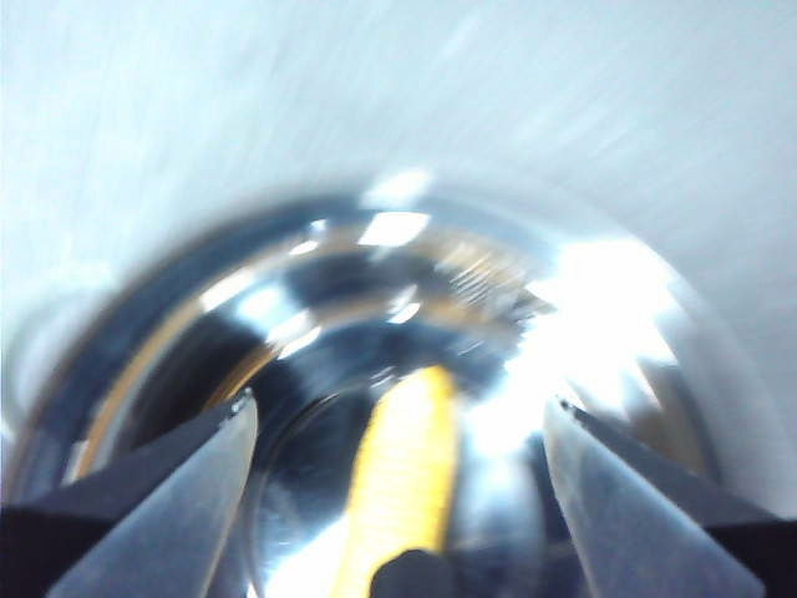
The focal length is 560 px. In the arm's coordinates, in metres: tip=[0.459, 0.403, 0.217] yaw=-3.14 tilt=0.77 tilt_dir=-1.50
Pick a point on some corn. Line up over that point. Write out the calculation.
Corn: pixel (405, 479)
Where the gripper would land: (427, 484)
Error right in the image ≈ -0.010 m
Error up in the image ≈ 0.002 m
Image right, in the arm's axes = (cos(yaw), sin(yaw)) = (cos(-3.14), sin(-3.14)) = (-1.000, -0.002)
Image up, in the arm's axes = (-sin(yaw), cos(yaw)) = (0.002, -1.000)
Move = error right × image right + error up × image up = -0.010 × (-1.000, -0.002) + 0.002 × (0.002, -1.000) = (0.010, -0.002) m
New position = tip + move = (0.459, 0.403) + (0.010, -0.002) = (0.469, 0.401) m
Distance to move = √(0.010² + (-0.002)²) = 0.010 m
Lined up before moving (within 0.02 m)? 0.010 < 0.02, so yes
